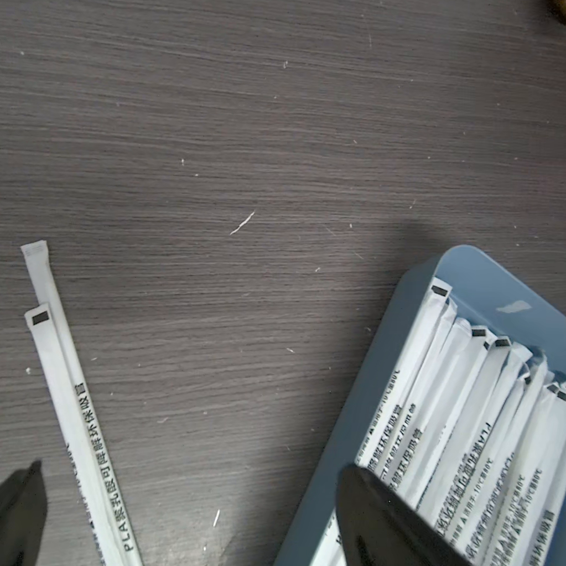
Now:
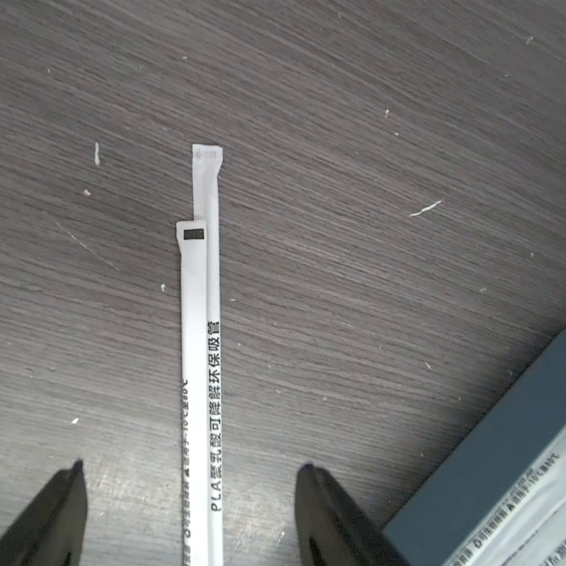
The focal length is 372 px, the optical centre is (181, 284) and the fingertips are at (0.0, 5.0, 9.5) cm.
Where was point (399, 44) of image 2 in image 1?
[175, 107]
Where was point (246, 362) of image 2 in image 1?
[123, 407]
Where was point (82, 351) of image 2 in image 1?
out of view
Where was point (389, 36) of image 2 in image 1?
[165, 104]
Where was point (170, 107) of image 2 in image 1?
out of view
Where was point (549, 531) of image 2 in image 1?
[449, 456]
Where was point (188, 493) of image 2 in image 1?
[98, 544]
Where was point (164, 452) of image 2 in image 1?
[70, 514]
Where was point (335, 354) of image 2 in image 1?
[201, 371]
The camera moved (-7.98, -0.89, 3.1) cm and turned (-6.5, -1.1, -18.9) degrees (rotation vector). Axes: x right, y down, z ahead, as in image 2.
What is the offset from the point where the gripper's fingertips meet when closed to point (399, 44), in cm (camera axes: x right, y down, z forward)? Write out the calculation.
In image 1: (175, 107)
Lens distortion: small
Without the rotation = (175, 107) rotated by (6.5, 1.1, 18.9) degrees = (250, 62)
Disparity in x = 250 - 399 = -149 px
Pixels from centre = 250 - 181 = 69 px
Depth = (focal length · move right - pixels from centre · move ahead) / disparity = (372 · (-7.98) - 69 · 3.1) / (-149) = (-2968.56 - 213.9) / (-149) = -3182.46 / (-149) = 21.4 cm
Right of the camera ≈ 12.6 cm
Down from the camera ≈ -13.0 cm
Offset = (right, down, depth) - fingertips = (12.6, -13.0, 21.4) - (0.0, 5.0, 9.5) = (12.6, -18.0, 11.9) cm
Between the fingers? no
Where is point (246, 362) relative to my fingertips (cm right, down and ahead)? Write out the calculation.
In image 1: (123, 407)
Lens distortion: small
Without the rotation = (123, 407) rotated by (6.5, 1.1, 18.9) degrees = (103, 339)
Disparity in x = 103 - 246 = -143 px
Pixels from centre = 103 - 181 = -78 px
Depth = (focal length · move right - pixels from centre · move ahead) / disparity = (372 · (-7.98) - (-78) · 3.1) / (-143) = (-2968.56 - (-241.8)) / (-143) = -2726.76 / (-143) = 19.1 cm
Right of the camera ≈ 3.4 cm
Down from the camera ≈ 3.7 cm
Offset = (right, down, depth) - fingertips = (3.4, 3.7, 19.1) - (0.0, 5.0, 9.5) = (3.4, -1.3, 9.6) cm
Between the fingers? no
